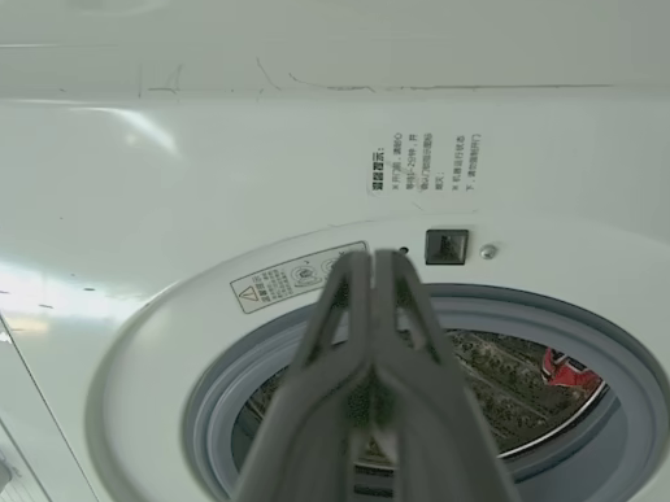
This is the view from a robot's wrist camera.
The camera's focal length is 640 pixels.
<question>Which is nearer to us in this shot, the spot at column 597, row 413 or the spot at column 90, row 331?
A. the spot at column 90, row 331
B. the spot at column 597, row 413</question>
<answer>A</answer>
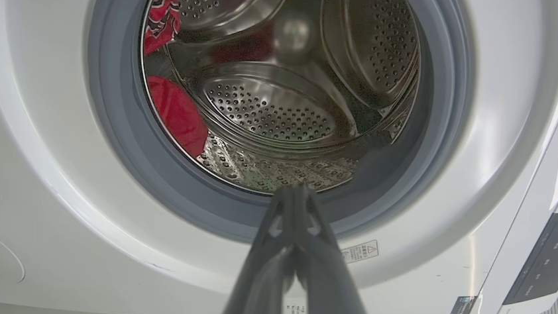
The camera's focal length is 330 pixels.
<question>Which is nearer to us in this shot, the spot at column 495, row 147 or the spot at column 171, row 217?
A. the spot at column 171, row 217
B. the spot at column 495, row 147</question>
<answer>B</answer>
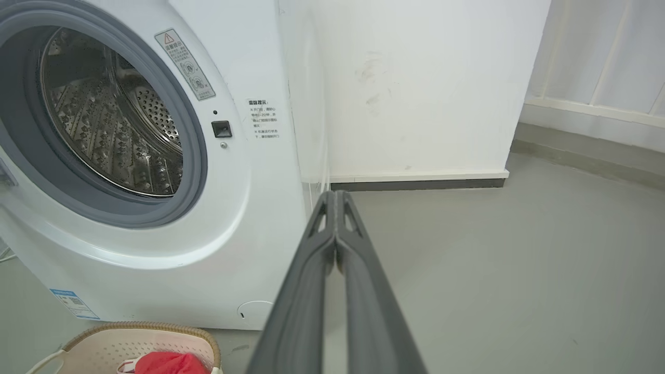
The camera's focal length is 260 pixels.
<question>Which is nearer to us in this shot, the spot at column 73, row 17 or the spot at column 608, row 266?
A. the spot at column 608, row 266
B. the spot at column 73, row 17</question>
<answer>B</answer>
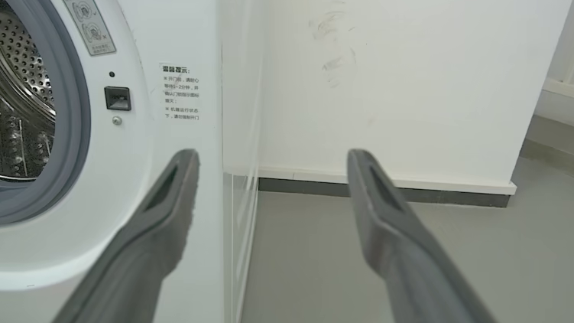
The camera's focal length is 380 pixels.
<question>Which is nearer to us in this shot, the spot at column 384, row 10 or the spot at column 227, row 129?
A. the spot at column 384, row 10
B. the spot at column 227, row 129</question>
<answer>B</answer>
